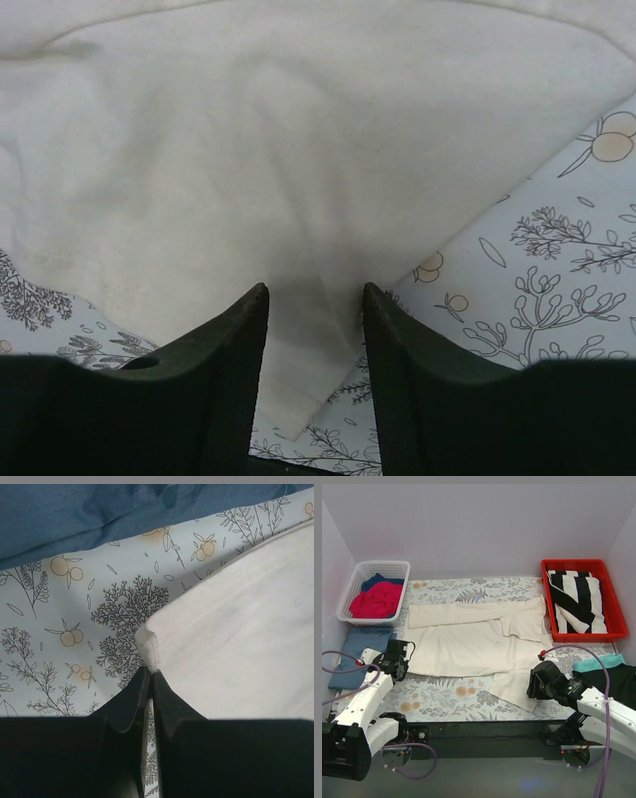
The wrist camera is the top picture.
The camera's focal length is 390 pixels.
The depth offset of the spot at pixel [345, 346] relative to the spot at pixel [436, 227] is 25 mm.
Judging by eye, the spot at pixel [486, 305] is 143 mm from the camera.
From the viewpoint of this photo, the cream cloth at pixel [299, 179] is 144 mm away.
The straight-line distance between the spot at pixel [345, 346] and the cream cloth at pixel [299, 179] is 72 mm.
Along the camera's viewing axis, the spot at pixel [197, 193] is 156 mm out.
Straight-line distance, the spot at pixel [178, 165] to the spot at pixel [68, 79]: 56 mm.
In camera coordinates, the spot at pixel [60, 16] has a depth of 145 mm.
Measured in 3D, the distance from the spot at pixel [197, 193] to the spot at pixel [436, 227] is 93 mm.
